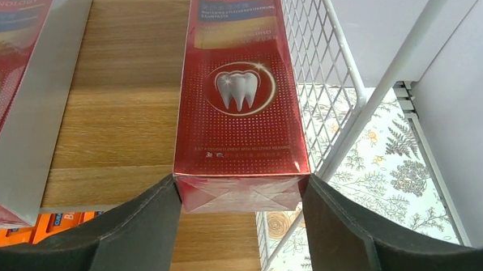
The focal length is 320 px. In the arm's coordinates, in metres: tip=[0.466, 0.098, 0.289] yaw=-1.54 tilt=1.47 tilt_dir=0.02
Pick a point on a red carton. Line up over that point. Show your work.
Red carton: pixel (241, 161)
Where the gripper would land: (241, 181)
Error right in the image ≈ -0.001 m
Error up in the image ≈ -0.002 m
Image right, in the arm's axes = (cos(yaw), sin(yaw)) = (cos(-1.54), sin(-1.54)) = (0.031, -1.000)
Image up, in the arm's axes = (-sin(yaw), cos(yaw)) = (1.000, 0.031)
Move = error right * image right + error up * image up = -0.001 * (0.031, -1.000) + (-0.002) * (1.000, 0.031) = (-0.002, 0.001) m
Goal = tip + move = (0.466, 0.098) + (-0.002, 0.001) = (0.464, 0.099) m
Length of the move = sqrt((-0.002)^2 + 0.001^2) = 0.002 m
Lined up before moving (within 0.02 m)? 0.002 < 0.02, so yes
